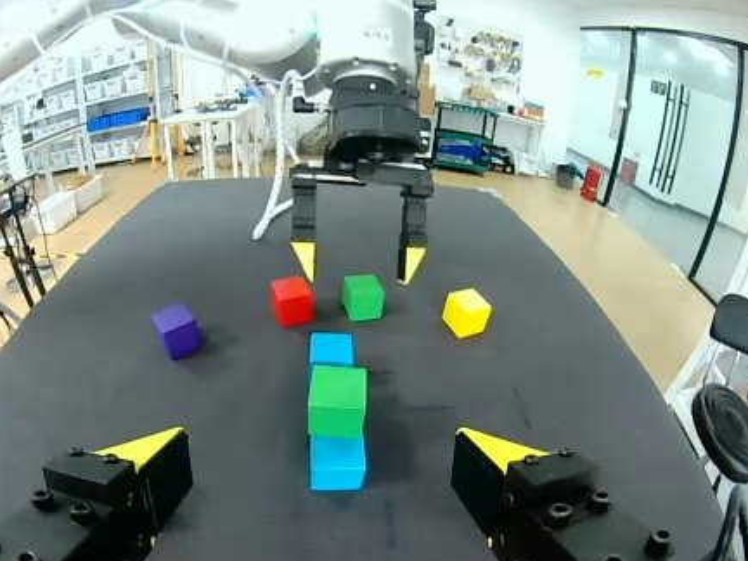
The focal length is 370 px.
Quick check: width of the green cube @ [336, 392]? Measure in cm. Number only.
3.0
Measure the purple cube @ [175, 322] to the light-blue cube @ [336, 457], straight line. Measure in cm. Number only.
16.8
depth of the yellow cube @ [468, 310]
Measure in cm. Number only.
30.6
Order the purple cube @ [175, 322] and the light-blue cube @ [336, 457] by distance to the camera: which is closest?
light-blue cube
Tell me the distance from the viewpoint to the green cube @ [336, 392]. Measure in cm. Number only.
19.0
